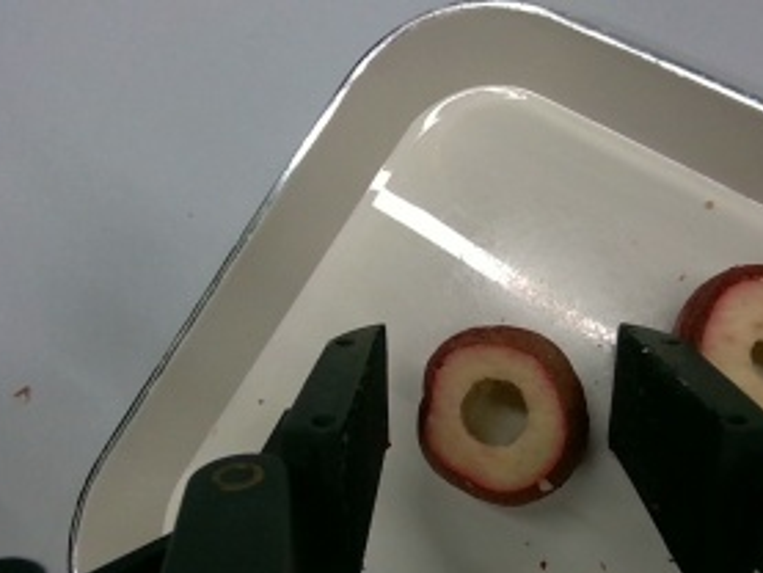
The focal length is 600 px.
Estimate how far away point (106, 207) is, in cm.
15.0
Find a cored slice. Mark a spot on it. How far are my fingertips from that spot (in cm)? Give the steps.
Where the fingertips would meet: at (498, 365), depth ≈ 11.2 cm
Cored slice: at (502, 414), depth ≈ 10.1 cm
Forward = object depth − fingertip depth = 10.1 − 11.2 = -1.1 cm
Right of the fingertips ≈ 0.0 cm
Down from the fingertips ≈ 0.8 cm
Distance = √(forward² + right² + down²) = √((-1.1)² + 0.0² + 0.8²) = 1.4 cm
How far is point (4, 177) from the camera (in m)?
0.160
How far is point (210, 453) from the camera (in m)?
0.130
